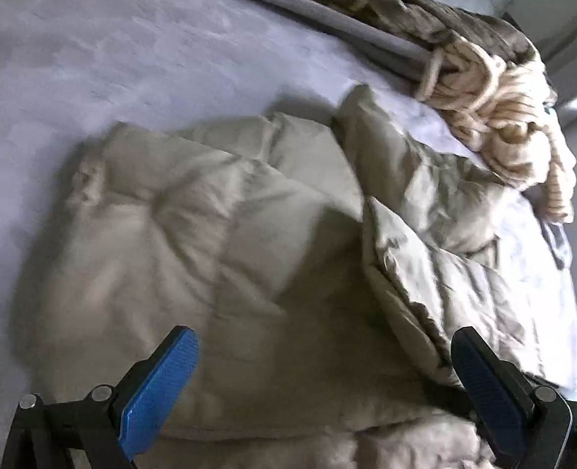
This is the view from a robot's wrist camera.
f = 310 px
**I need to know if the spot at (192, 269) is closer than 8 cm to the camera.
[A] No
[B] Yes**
A

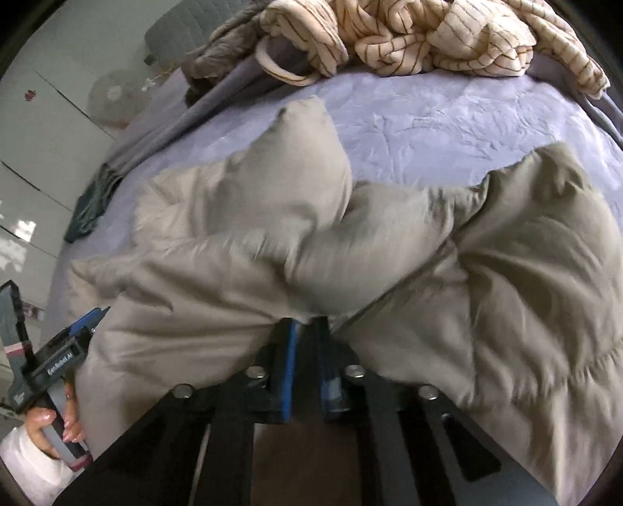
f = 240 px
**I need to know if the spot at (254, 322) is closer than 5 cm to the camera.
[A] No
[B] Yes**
A

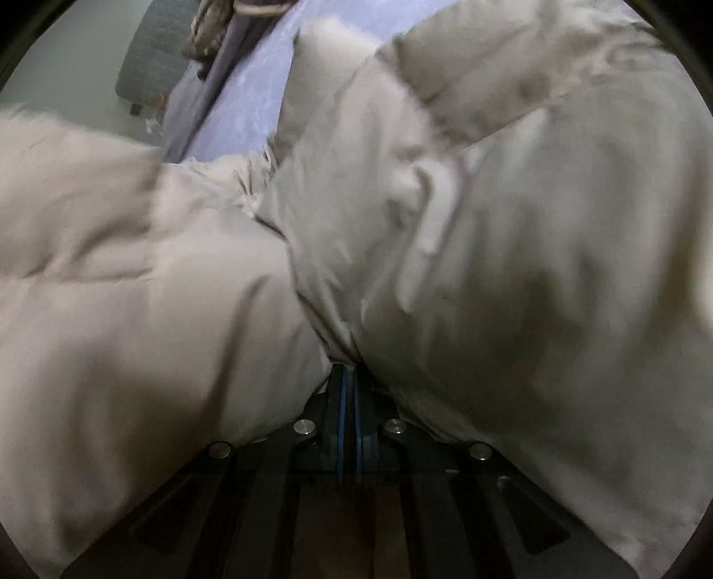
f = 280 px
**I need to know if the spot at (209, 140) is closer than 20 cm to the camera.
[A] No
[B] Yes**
A

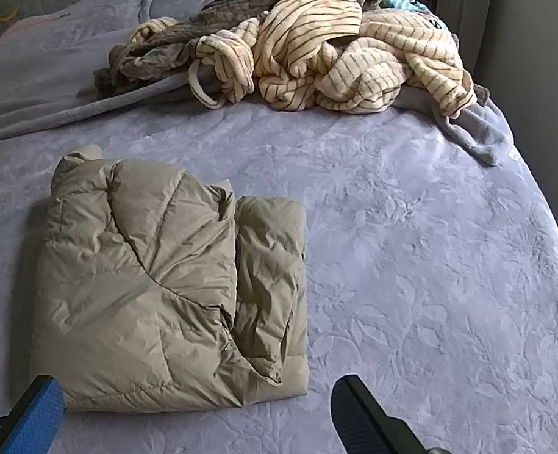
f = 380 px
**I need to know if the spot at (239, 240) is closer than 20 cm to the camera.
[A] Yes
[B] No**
B

